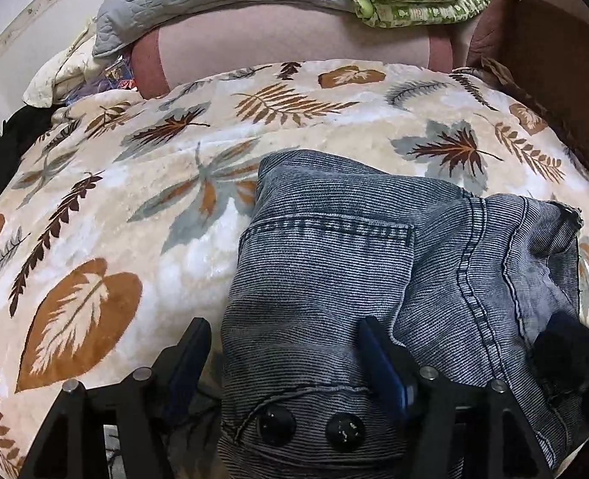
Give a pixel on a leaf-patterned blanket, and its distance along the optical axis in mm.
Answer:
(91,225), 211 mm

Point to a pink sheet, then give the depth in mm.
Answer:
(293, 41), 443 mm

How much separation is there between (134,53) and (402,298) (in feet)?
2.319

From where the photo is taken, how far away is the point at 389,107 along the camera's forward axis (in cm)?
31.1

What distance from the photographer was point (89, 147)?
0.335m

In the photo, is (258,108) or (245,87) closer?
(258,108)

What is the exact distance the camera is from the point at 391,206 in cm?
12.5

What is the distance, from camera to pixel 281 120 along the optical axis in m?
0.299

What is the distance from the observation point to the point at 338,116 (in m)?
0.298

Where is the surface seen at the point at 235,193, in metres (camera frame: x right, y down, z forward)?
(-0.051, -0.041, 0.224)

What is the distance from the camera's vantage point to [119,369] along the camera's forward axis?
0.408 ft

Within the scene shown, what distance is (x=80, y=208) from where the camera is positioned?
0.746 feet

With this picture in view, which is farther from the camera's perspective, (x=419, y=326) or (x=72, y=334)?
(x=72, y=334)

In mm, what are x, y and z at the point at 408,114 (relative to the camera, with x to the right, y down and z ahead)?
(154, -168, 299)

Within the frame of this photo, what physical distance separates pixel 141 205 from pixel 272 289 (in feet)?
0.611

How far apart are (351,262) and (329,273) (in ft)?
0.038

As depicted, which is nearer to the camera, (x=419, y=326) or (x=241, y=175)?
(x=419, y=326)

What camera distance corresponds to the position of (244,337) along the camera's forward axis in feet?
0.327

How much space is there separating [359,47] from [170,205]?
52.3cm
